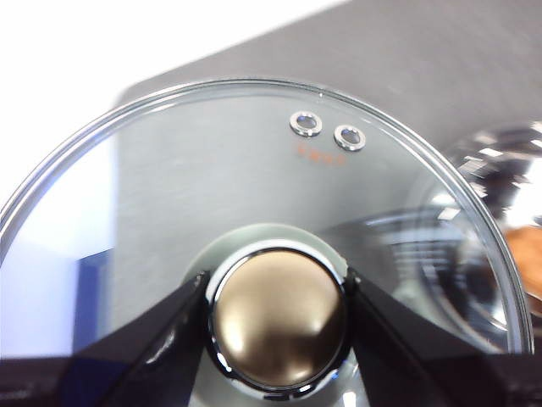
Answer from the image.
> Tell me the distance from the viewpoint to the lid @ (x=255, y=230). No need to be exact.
129 millimeters.
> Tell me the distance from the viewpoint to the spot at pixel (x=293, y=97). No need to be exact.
215 millimeters.
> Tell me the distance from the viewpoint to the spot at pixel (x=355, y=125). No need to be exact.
219 millimeters.
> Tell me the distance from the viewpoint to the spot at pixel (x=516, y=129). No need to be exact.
379 millimeters.
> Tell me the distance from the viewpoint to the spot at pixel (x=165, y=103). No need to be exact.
206 millimeters.
